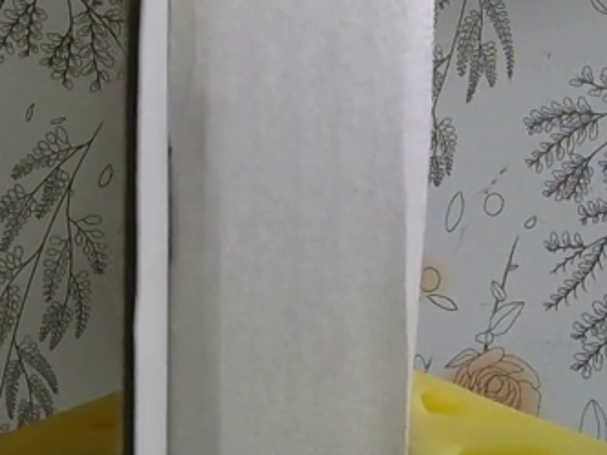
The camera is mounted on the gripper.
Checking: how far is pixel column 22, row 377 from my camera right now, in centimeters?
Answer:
~19.6 cm
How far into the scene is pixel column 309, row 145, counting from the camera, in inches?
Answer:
~2.4 in
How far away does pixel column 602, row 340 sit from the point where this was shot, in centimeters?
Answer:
~21.0 cm
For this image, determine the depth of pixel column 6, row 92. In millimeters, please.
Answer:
~189 mm
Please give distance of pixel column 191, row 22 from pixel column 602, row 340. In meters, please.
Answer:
~0.187 m
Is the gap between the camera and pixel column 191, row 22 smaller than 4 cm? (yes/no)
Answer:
no
